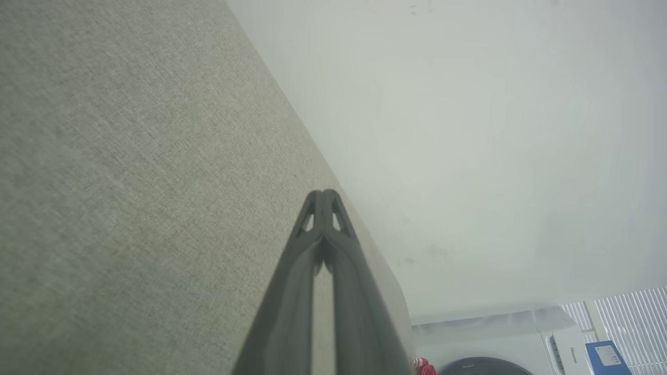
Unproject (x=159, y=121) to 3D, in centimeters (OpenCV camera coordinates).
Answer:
(-12.5, -4.2, 18.3)

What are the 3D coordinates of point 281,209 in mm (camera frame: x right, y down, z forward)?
(-55, 33, 278)

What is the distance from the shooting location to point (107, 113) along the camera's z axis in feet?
0.497

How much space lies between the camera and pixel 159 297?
0.146 m

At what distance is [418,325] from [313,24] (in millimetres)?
1277

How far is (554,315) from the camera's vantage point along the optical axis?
3.150ft

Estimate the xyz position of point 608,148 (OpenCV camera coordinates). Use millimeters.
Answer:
(701, -76, 615)

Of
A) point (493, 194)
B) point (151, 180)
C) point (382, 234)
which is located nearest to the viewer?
point (151, 180)

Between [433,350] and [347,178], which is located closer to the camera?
[347,178]

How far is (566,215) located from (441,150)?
0.471m

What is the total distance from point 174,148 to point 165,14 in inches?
5.41

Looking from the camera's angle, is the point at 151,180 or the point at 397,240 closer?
the point at 151,180

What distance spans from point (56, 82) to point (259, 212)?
0.536ft

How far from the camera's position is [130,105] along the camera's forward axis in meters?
0.166

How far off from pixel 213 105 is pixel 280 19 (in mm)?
373

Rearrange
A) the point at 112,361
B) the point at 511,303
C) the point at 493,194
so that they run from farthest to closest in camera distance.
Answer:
1. the point at 511,303
2. the point at 493,194
3. the point at 112,361

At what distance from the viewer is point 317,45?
21.07 inches

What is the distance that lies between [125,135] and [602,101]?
2.831ft

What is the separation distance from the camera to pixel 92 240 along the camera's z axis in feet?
0.413

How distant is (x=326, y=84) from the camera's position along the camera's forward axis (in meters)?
0.580

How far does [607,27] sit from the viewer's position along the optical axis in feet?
1.549

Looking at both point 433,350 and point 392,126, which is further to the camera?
point 433,350

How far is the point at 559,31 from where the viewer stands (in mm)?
486
